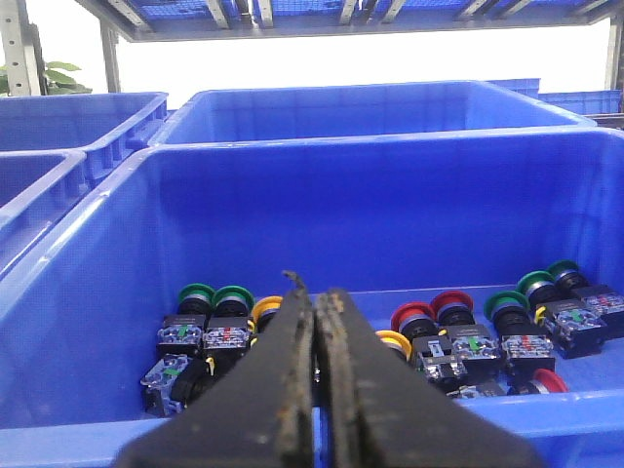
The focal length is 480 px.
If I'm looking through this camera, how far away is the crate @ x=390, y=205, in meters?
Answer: 0.445 meters
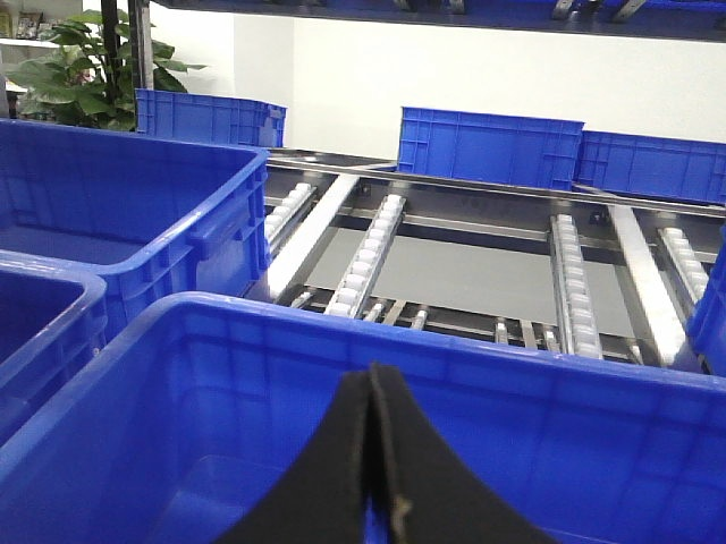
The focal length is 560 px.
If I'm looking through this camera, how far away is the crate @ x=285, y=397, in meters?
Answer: 0.435 meters
